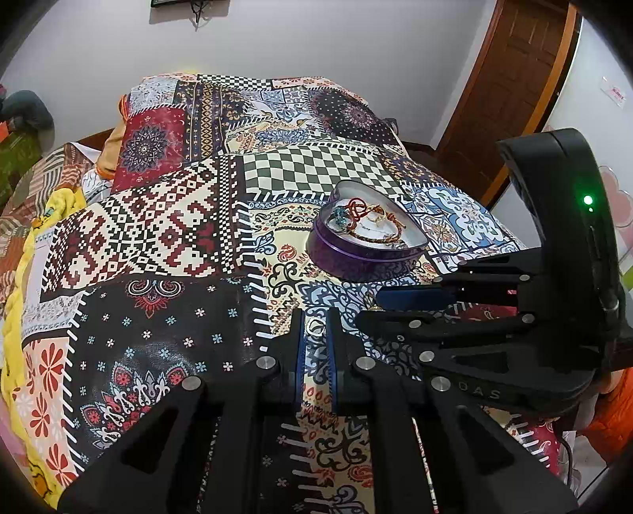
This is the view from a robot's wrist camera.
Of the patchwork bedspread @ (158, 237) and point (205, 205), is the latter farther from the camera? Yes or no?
Yes.
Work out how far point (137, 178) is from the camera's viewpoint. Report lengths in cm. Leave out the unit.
36.0
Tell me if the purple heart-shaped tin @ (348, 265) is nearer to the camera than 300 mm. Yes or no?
Yes.
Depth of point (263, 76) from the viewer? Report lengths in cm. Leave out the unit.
108.3
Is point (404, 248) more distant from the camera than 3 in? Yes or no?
Yes.
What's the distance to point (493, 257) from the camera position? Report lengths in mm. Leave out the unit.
145
